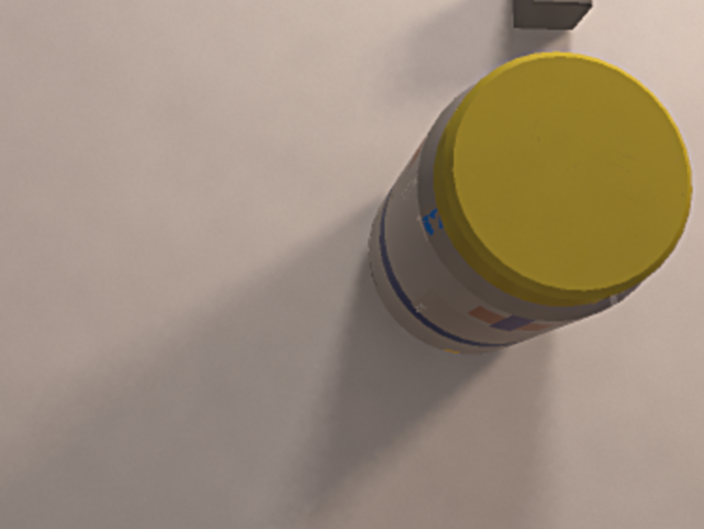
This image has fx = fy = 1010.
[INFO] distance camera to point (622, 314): 14 inches
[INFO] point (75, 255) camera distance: 13 inches
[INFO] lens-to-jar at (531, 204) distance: 9 inches
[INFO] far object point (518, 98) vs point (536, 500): point (536, 500)
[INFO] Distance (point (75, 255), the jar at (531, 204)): 6 inches
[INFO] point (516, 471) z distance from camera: 13 inches
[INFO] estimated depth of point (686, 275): 14 inches
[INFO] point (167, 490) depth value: 13 inches
